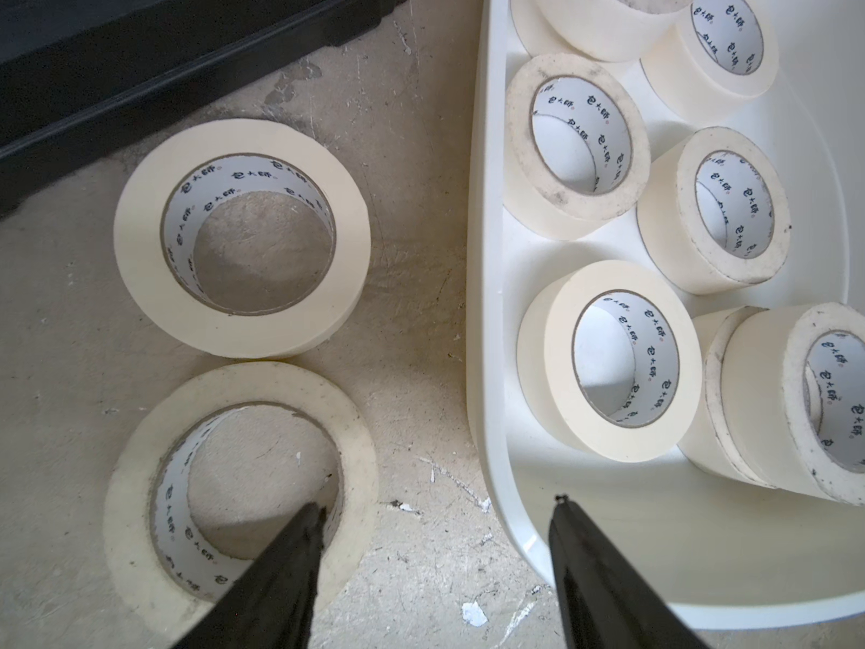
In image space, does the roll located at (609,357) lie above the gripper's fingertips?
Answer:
Yes.
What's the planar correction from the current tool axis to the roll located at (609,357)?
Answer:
Right: 0.120 meters; down: 0.056 meters.
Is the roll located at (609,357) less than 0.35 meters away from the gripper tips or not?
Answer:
Yes.
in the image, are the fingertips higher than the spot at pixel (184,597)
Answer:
Yes.
